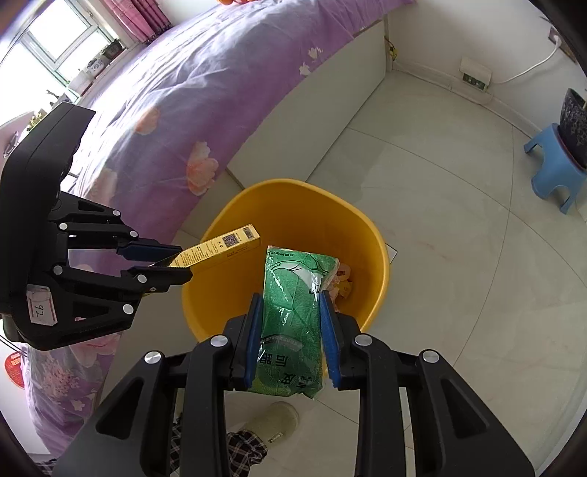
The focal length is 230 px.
From the slipper at 274,415 to the yellow bin at 220,305 it is 15 inches.
The depth of the green packet at 294,312 is 4 inches.
Between the yellow bin at 220,305 and the slipper at 274,415, the one closer to the camera is the yellow bin.
The spot at 211,353 sits 3 inches from the camera.
The spot at 471,290 is at a depth of 18 inches.
